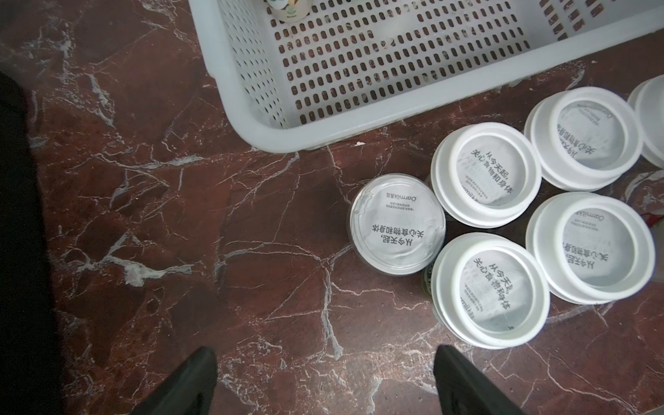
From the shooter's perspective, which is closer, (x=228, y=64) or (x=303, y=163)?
(x=228, y=64)

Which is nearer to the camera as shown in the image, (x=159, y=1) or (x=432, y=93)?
(x=432, y=93)

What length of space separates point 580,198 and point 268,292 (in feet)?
0.82

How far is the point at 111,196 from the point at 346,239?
24.2 cm

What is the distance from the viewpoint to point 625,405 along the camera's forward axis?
230mm

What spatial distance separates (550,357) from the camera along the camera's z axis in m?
0.24

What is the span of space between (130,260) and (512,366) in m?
0.37

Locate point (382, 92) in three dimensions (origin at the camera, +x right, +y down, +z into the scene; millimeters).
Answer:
(53, -113, 276)

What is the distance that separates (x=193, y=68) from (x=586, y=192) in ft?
1.21

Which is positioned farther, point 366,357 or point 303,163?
point 303,163

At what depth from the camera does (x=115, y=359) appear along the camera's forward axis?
231mm

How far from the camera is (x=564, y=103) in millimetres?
194

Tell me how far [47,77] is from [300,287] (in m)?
0.35

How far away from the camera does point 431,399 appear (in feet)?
0.75

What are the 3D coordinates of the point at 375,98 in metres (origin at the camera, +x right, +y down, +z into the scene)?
(0.046, -0.107, 0.275)

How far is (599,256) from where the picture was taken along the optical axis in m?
0.19

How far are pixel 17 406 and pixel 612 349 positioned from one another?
1.618ft

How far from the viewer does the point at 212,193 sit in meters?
0.26

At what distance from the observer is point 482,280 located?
18.1cm

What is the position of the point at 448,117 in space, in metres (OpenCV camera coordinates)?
(0.121, -0.087, 0.274)

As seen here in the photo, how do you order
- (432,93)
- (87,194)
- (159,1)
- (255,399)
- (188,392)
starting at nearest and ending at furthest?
(188,392), (432,93), (255,399), (87,194), (159,1)

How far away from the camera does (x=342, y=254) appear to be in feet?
0.82

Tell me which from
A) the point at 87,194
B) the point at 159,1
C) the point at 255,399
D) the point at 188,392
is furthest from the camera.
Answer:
the point at 159,1
